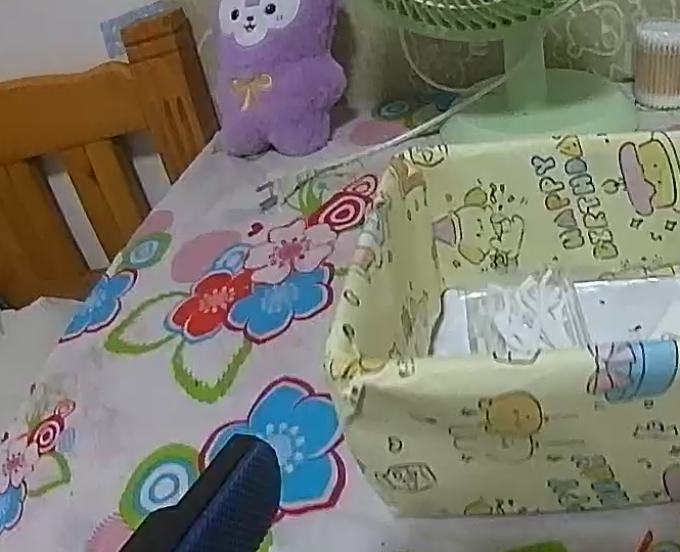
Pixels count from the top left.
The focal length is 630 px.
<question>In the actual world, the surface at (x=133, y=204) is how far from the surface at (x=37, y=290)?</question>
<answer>30 cm</answer>
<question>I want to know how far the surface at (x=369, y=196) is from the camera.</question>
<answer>49 cm</answer>
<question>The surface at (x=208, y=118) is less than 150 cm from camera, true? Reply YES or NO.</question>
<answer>YES</answer>
